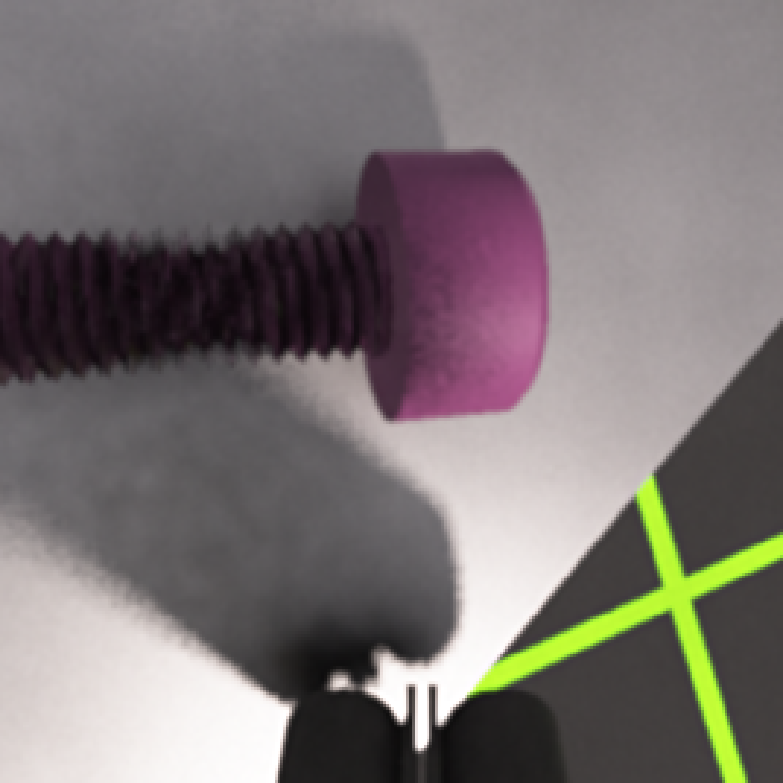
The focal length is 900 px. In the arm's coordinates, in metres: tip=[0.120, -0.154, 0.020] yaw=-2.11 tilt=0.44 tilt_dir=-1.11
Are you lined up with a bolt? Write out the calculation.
Bolt: pixel (372, 290)
Where the gripper would land: (392, 696)
Gap right in the image ≈ -0.008 m
Gap up in the image ≈ 0.052 m
Image right, in the arm's axes = (cos(yaw), sin(yaw)) = (cos(-2.11), sin(-2.11)) = (-0.513, -0.858)
Image up, in the arm's axes = (-sin(yaw), cos(yaw)) = (0.858, -0.513)
Move = gap right · image right + gap up · image up = -0.008 · (-0.513, -0.858) + 0.052 · (0.858, -0.513) = (0.049, -0.020) m
Goal = tip + move = (0.120, -0.154) + (0.049, -0.020) = (0.169, -0.174) m
Length of the move = √(0.049² + (-0.020)²) = 0.053 m
Lined up (within 0.02 m)? 0.053 ≥ 0.02, so no
